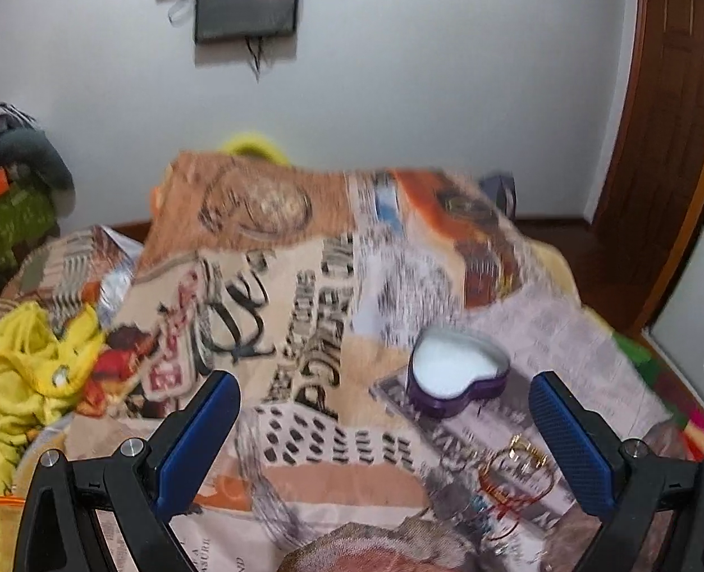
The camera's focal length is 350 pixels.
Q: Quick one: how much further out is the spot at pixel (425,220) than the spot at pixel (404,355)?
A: 0.346 m.
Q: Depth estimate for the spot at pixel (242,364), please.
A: 0.321 m.
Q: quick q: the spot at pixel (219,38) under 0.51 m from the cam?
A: No.
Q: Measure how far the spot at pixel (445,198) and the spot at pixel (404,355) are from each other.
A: 0.520 m.
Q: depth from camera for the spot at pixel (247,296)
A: 0.403 m.
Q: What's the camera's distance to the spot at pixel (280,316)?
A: 0.385 m.
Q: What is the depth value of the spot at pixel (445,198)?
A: 0.772 m.
